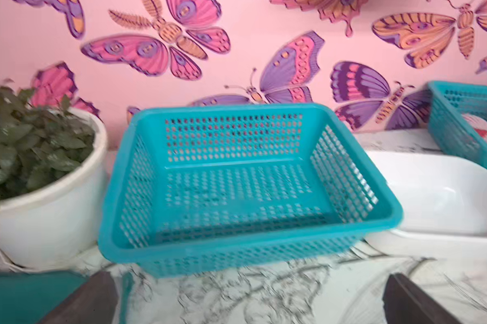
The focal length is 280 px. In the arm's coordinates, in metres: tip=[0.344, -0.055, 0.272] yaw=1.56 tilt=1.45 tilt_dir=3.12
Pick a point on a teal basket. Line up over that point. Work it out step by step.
Teal basket: at (243, 185)
Spot straight below the gripper: below the picture
Offset right in the picture ≈ 0.002 m
Offset up in the picture ≈ 0.304 m
Picture right, in the arm's axes = (cos(yaw), sin(yaw)) = (cos(1.56), sin(1.56)) = (0.011, 1.000)
Picture up, in the arm's axes = (-sin(yaw), cos(yaw)) = (-1.000, 0.011)
Move = offset right · picture right + offset up · picture up = 0.002 · (0.011, 1.000) + 0.304 · (-1.000, 0.011) = (-0.304, 0.005) m
Goal = tip + move = (0.344, -0.055) + (-0.304, 0.005) = (0.040, -0.050) m
Length of the move = √((-0.304)² + 0.005²) = 0.304 m
Lined up already (within 0.02 m)? 0.304 ≥ 0.02, so no
